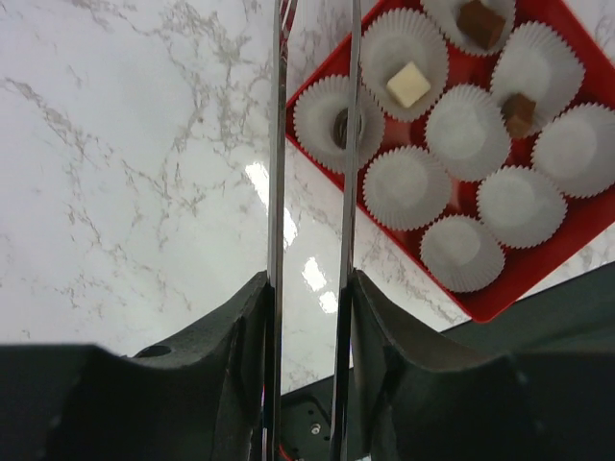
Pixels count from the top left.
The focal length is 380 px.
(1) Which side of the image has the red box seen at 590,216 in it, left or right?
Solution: right
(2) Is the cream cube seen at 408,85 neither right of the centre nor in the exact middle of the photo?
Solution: no
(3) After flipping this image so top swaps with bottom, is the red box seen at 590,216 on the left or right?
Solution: right
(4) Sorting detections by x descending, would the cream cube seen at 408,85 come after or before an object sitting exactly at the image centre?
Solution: before
